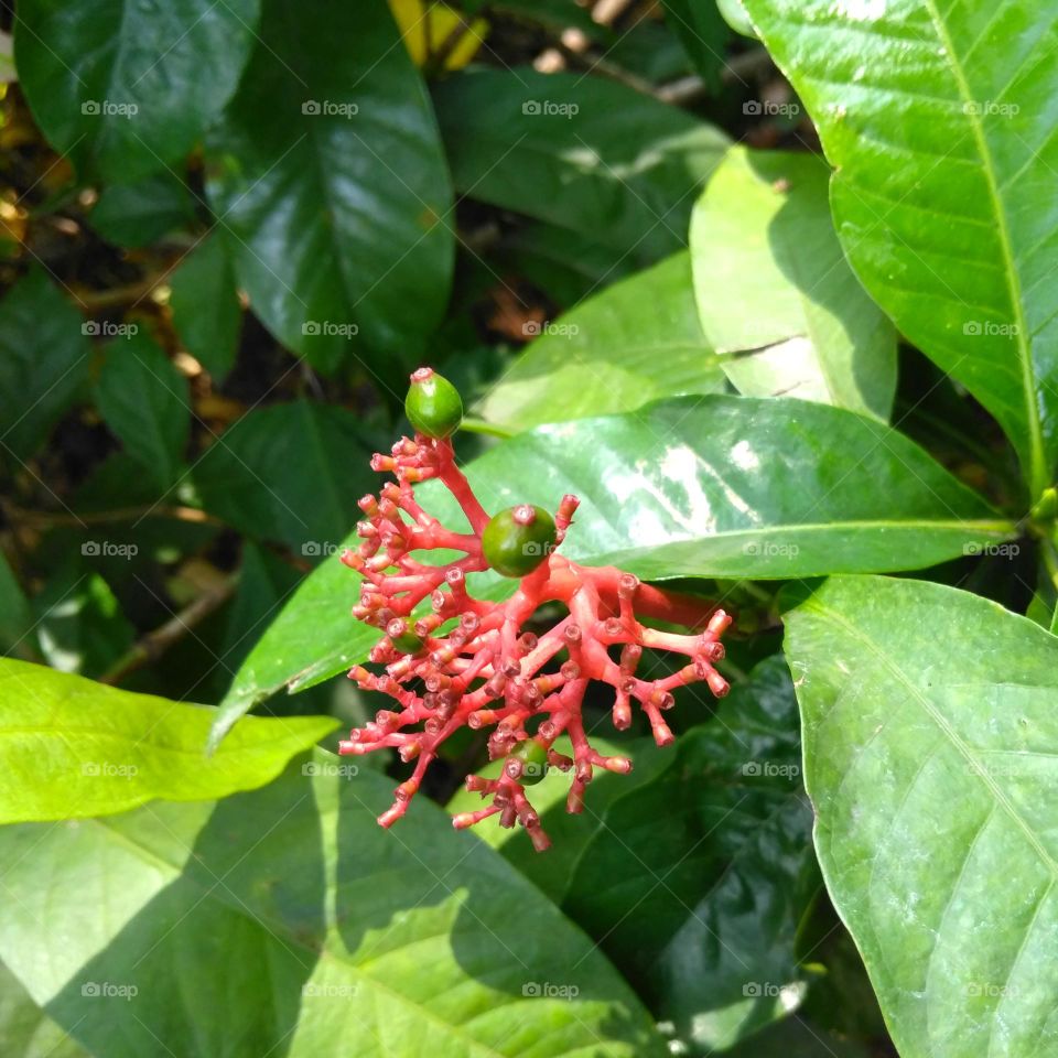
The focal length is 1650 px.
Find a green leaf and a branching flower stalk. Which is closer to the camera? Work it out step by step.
Green leaf: at (678, 511), depth ≈ 19.8 cm
Branching flower stalk: at (495, 639), depth ≈ 17.8 cm
Comparison: 17.8 < 19.8
Closer: branching flower stalk
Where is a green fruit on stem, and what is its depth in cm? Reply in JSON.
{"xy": [518, 539], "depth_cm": 16.5}
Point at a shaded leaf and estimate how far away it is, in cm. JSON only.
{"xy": [786, 287], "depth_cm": 22.7}
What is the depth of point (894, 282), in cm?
19.9
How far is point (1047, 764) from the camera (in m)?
0.171
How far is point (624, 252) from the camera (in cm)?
27.8
